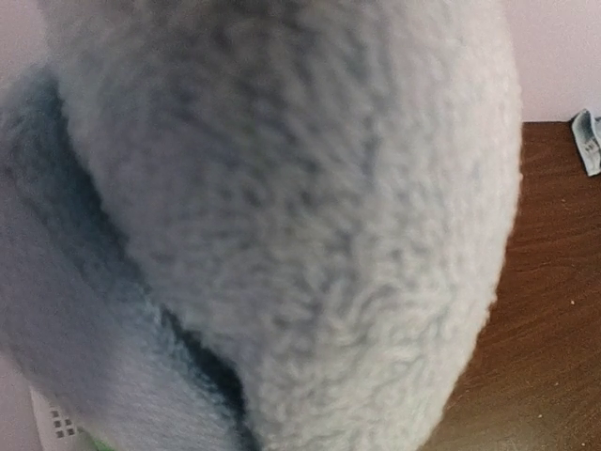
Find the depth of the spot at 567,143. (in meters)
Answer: 0.40 m.
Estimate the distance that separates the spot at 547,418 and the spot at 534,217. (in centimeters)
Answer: 27 cm.
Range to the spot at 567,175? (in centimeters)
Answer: 38 cm.
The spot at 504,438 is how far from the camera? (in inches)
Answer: 11 in.
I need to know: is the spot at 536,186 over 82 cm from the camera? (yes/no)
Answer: No.
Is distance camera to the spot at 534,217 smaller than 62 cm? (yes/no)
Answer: Yes.
